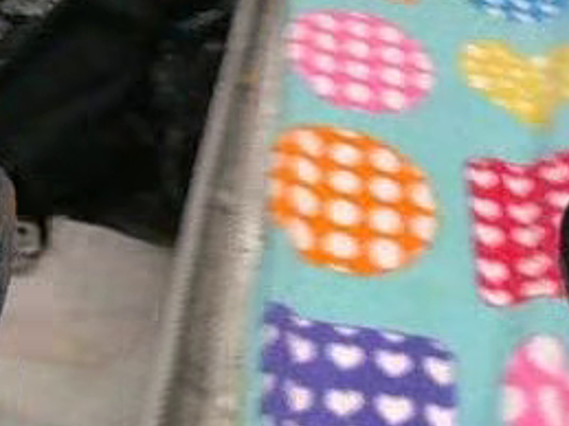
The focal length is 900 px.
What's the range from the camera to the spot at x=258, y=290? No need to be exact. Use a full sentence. From the viewpoint of this photo, the spot at x=258, y=290 is 21 in away.
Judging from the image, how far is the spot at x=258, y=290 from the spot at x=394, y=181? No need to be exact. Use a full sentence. The 3D distance between the spot at x=258, y=290 and the spot at x=394, y=181 comes to 6 in.
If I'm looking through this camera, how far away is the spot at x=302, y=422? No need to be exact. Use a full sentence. From where the picture was taken, the spot at x=302, y=422 is about 19 in away.
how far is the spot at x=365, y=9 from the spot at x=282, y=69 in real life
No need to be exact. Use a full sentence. The direct distance between the spot at x=282, y=69 and the spot at x=365, y=9 works out to 5 in.
